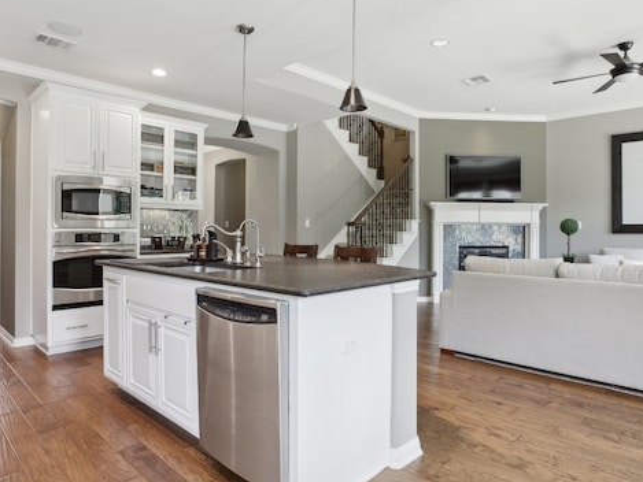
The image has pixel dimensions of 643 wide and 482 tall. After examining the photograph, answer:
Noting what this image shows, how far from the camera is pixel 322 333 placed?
180cm

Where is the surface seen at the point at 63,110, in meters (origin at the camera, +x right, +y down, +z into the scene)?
(-2.39, -1.21, 4.06)

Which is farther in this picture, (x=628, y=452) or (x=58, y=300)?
(x=58, y=300)

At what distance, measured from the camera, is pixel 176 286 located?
2.36 meters

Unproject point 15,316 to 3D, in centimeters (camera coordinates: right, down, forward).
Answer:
(-307, 76, 443)

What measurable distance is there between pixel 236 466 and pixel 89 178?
336cm

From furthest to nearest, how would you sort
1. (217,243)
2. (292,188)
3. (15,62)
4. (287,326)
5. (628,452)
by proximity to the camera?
1. (292,188)
2. (15,62)
3. (217,243)
4. (628,452)
5. (287,326)

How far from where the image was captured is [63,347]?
13.6ft

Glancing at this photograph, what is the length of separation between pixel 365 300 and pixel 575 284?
212 cm

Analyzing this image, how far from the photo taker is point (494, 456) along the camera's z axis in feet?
7.32

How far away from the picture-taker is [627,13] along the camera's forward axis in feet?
11.9

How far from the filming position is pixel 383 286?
212 centimetres

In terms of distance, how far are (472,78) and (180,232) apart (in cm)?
412

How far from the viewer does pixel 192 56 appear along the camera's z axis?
12.8 ft

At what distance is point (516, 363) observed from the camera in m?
3.58

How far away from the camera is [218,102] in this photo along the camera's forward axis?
17.4ft

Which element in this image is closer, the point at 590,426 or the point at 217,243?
the point at 590,426

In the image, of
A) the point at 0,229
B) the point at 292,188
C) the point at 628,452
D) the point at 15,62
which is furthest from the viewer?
the point at 292,188

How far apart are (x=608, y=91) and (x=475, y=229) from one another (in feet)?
8.49

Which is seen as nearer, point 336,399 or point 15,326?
point 336,399

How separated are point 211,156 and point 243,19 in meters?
5.61

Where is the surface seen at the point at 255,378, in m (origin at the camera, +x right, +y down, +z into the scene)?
(-0.27, 0.57, 1.82)

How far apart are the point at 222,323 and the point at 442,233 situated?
18.0ft
